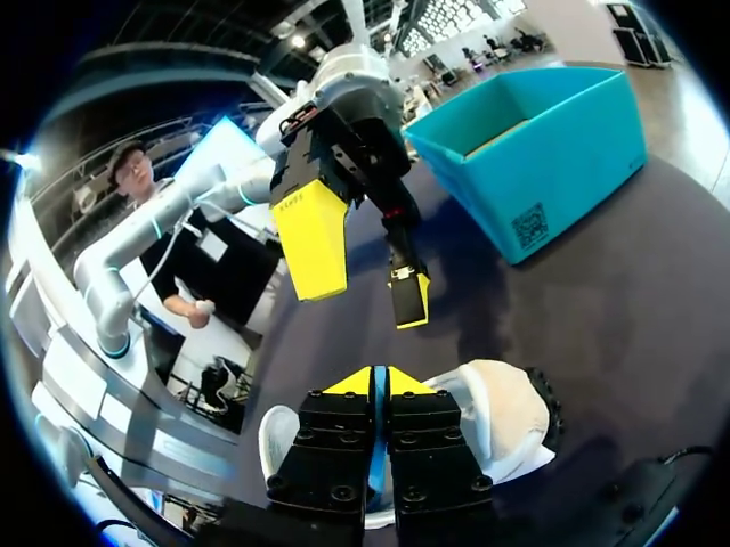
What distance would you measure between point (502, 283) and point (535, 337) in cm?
8.1

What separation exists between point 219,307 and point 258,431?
2.068 feet

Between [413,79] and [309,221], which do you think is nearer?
[309,221]

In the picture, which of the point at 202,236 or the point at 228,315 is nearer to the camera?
the point at 202,236

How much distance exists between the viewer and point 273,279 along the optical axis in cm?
91.9

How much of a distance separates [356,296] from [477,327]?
253 millimetres

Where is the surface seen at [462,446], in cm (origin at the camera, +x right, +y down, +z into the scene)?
(2.6, 5.3, 6.0)

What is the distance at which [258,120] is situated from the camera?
5.055 metres

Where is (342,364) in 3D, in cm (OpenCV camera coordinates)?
(-5.9, 12.8, 34.9)

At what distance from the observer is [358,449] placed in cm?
6.2

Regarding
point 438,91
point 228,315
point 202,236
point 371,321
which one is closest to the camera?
point 371,321

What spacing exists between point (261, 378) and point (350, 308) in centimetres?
31.5

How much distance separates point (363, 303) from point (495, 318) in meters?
0.237

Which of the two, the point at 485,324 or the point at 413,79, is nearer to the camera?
the point at 485,324

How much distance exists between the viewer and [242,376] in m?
1.971

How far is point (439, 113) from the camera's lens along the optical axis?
0.422 m

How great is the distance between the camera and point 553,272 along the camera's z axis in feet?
0.682

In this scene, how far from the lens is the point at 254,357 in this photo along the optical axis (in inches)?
110.19

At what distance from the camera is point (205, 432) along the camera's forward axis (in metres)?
0.543

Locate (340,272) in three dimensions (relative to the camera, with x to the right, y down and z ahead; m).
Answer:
(-0.014, -0.002, 0.080)

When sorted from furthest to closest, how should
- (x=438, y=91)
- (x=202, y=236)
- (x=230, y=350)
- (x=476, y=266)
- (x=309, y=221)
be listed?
1. (x=438, y=91)
2. (x=230, y=350)
3. (x=202, y=236)
4. (x=476, y=266)
5. (x=309, y=221)

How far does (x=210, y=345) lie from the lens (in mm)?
2297

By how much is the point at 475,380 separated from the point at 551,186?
209 millimetres
